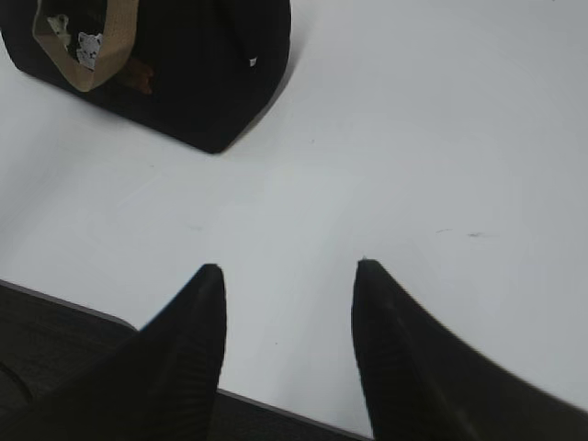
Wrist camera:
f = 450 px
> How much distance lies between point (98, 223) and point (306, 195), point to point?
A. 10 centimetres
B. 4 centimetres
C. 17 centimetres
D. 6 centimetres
C. 17 centimetres
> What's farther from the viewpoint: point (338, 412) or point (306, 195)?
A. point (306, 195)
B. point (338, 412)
A. point (306, 195)
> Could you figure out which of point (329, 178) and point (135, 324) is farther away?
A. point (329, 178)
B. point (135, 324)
A. point (329, 178)
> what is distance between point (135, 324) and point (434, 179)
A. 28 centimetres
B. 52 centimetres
A. 28 centimetres
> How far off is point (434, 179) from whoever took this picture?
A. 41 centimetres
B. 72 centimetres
A. 41 centimetres
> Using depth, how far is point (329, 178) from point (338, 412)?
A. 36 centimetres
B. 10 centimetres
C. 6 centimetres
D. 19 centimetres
D. 19 centimetres
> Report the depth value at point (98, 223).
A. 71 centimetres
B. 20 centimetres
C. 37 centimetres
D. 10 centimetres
C. 37 centimetres
